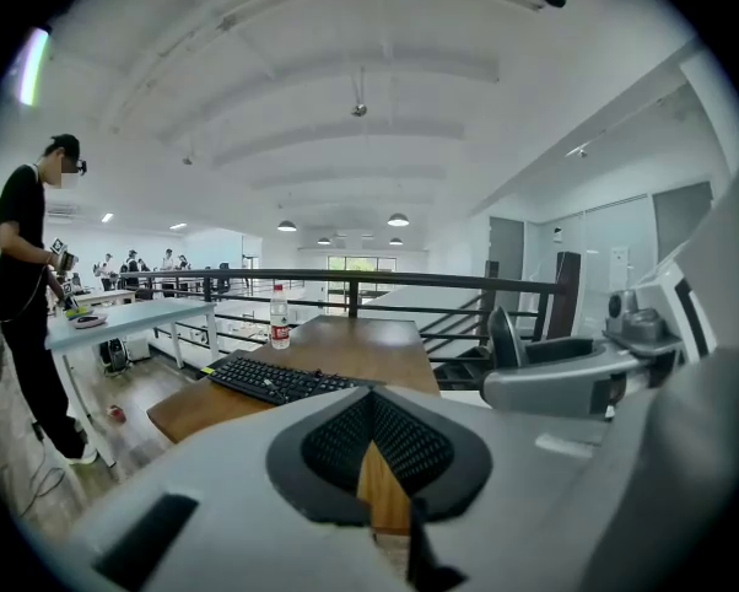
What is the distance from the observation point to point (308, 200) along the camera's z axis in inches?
204.50

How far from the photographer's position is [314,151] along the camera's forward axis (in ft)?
10.438

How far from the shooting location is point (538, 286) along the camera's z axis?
1.045m

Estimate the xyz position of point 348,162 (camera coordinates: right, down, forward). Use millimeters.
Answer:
(-465, -2953, 3585)

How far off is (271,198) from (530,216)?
263.80 inches

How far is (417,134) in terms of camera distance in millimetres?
2671

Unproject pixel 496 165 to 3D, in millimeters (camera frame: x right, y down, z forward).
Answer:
(1626, -1675, 1818)

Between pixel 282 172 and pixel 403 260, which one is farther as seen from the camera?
pixel 403 260

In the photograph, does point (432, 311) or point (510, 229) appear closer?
point (432, 311)

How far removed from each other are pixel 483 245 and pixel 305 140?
4.003m

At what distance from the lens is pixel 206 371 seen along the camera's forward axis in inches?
30.90

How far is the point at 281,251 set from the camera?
5610 mm

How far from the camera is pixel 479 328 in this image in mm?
2504

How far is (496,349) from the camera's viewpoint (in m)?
0.110

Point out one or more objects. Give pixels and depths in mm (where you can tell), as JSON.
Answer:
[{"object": "water bottle", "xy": [280, 318]}, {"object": "person", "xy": [27, 292]}, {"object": "black keyboard", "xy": [275, 380], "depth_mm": 380}]

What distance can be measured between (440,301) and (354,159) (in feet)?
11.248

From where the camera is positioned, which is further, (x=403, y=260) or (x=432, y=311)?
(x=403, y=260)

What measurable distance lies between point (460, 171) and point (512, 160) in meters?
1.715
